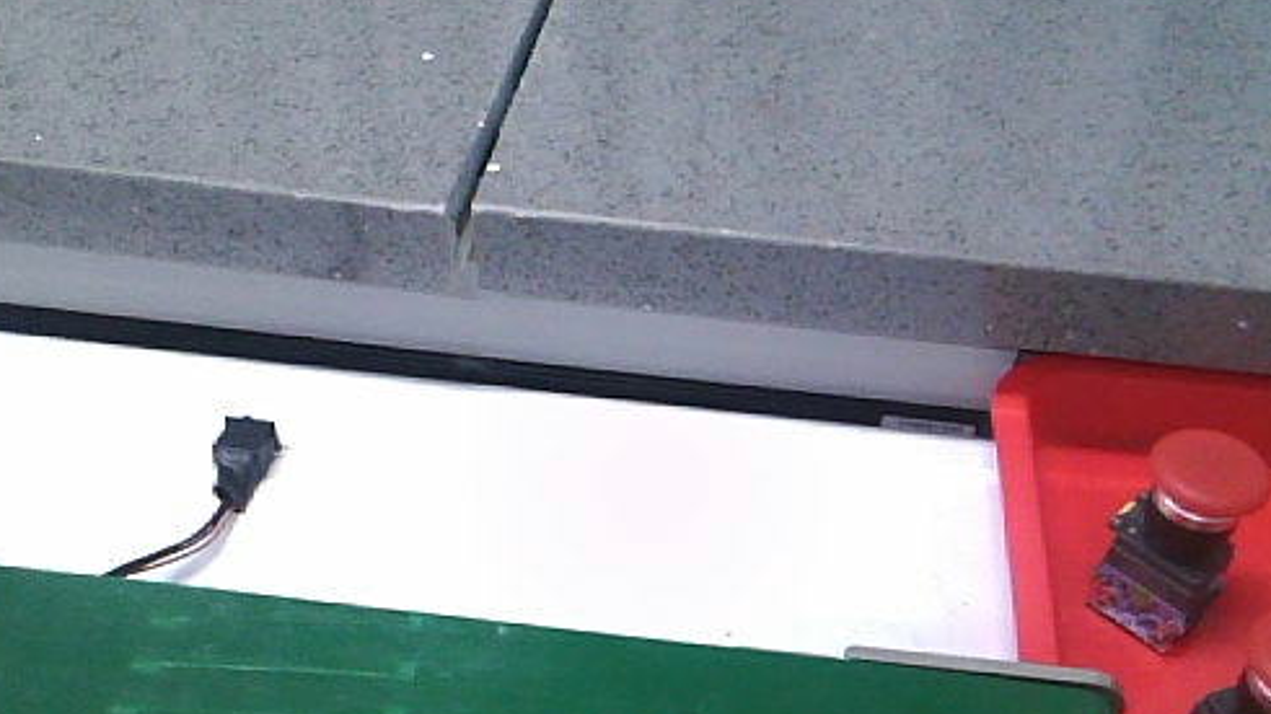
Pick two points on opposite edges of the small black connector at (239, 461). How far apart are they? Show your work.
True size ≈ 3.7 cm
Edges: (220, 500), (261, 419)
Size in the image = √((261 − 220)² + (500 − 419)²) = 91 px
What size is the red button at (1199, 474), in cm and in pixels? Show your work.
True size ≈ 3.5 cm
Edges: (1155, 474), (1269, 474)
Size in the image = 1269 − 1155 = 114 px
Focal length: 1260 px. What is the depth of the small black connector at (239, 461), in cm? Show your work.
Depth = focal length × true size / size in the image = 1260 × 3.7 / 91 = 51.2 cm
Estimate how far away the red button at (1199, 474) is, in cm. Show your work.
Depth = focal length × true size / size in the image = 1260 × 3.5 / 114 = 38.7 cm
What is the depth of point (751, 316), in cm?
48.3
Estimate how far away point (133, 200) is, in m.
0.482
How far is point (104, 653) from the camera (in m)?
0.356
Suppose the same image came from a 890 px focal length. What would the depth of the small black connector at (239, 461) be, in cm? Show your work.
Depth = focal length × true size / size in the image = 890 × 3.7 / 91 = 36.2 cm
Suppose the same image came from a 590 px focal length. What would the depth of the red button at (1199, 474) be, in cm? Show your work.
Depth = focal length × true size / size in the image = 590 × 3.5 / 114 = 18.1 cm
